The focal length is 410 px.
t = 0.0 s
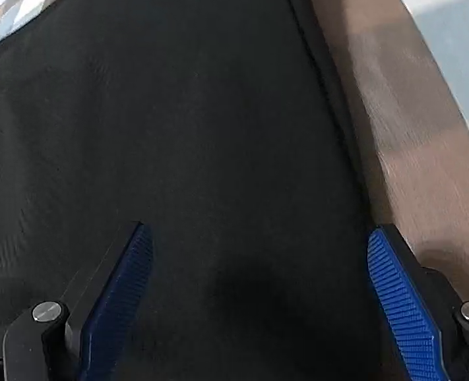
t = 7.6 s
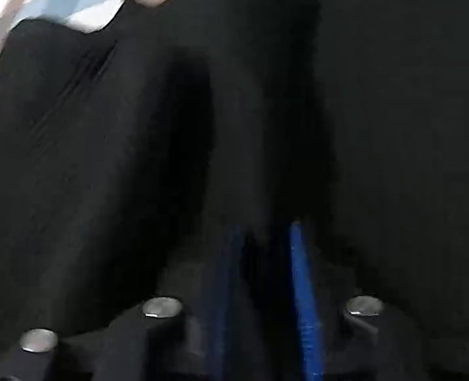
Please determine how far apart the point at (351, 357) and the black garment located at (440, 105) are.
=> It comes to 113 millimetres.
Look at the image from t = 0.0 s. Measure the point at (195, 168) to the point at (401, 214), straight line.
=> ~92 millimetres
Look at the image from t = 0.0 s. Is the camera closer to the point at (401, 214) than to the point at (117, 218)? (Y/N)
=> Y
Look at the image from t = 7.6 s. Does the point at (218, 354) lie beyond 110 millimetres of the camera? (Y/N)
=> N
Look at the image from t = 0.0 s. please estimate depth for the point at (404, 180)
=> It's about 147 millimetres away.
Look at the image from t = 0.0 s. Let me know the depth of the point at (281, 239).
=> 154 millimetres or so.
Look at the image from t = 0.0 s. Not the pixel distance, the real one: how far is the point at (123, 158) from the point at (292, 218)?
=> Approximately 103 millimetres.
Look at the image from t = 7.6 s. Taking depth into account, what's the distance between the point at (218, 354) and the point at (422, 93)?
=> About 127 millimetres apart.
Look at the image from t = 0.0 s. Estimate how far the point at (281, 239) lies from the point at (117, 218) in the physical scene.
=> Roughly 89 millimetres in a straight line.
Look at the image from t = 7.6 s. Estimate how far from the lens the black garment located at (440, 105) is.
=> The camera is 142 millimetres from the black garment located at (440, 105).
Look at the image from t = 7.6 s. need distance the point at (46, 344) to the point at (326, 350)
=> Roughly 54 millimetres in a straight line.
